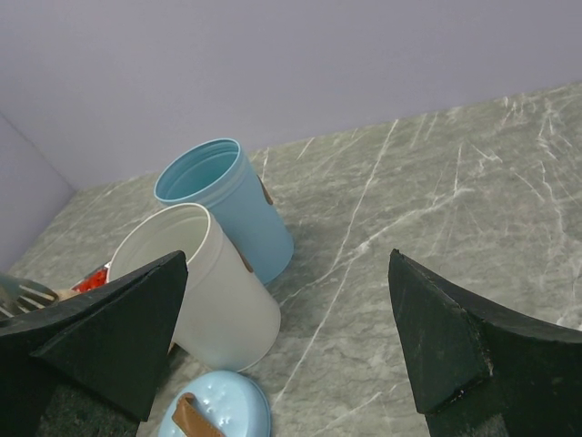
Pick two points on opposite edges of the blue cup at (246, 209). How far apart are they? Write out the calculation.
Real size: about 17.8 cm
Edge pixels: (179, 156), (293, 246)
Size in the image = sqrt((293 - 179)^2 + (246 - 156)^2) = 145 px
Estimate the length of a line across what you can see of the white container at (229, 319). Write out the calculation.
Real size: about 18.2 cm
Edge pixels: (137, 227), (270, 347)
Size in the image = sqrt((270 - 137)^2 + (347 - 227)^2) = 179 px
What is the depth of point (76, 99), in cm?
71.3
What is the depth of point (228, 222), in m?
0.388
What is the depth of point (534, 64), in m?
0.500
